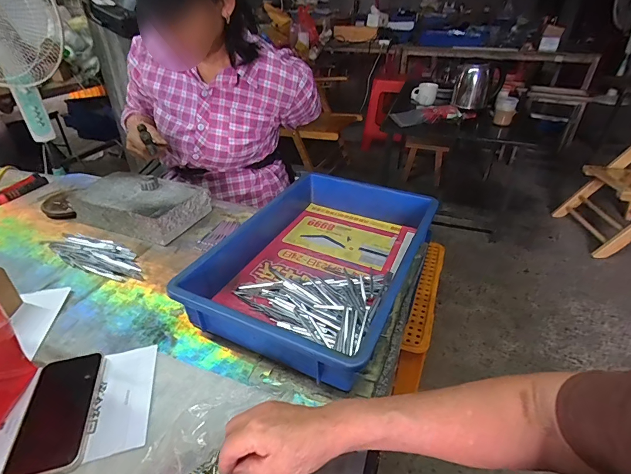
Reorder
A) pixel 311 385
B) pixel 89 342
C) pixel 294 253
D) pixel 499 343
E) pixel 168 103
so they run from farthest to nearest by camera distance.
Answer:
pixel 499 343
pixel 168 103
pixel 294 253
pixel 89 342
pixel 311 385

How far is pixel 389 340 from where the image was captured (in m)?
0.513

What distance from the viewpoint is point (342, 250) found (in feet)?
2.225

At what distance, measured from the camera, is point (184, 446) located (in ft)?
1.160

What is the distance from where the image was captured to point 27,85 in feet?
3.477

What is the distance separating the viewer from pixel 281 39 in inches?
87.66

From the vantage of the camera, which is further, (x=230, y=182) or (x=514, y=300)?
(x=514, y=300)

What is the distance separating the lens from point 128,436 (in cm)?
40.0

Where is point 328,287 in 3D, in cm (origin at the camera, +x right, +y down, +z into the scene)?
(2.0, 7.8, 57.3)

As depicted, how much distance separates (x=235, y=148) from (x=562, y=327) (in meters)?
1.129

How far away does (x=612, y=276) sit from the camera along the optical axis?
4.280 feet

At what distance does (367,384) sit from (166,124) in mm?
706

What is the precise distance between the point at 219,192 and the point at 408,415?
2.420ft

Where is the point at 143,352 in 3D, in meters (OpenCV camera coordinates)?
(-0.231, 0.156, 0.494)

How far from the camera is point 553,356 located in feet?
3.551

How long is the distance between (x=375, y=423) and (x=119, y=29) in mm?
612

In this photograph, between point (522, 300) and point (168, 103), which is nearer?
point (168, 103)

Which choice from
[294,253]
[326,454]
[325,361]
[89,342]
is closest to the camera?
[326,454]

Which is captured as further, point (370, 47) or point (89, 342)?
point (370, 47)

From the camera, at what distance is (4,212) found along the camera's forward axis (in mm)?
768

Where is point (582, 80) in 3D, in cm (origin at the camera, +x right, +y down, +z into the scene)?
(118.0, -69.0, 162.6)

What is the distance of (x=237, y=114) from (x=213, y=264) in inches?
15.17

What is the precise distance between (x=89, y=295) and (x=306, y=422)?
43.6 cm
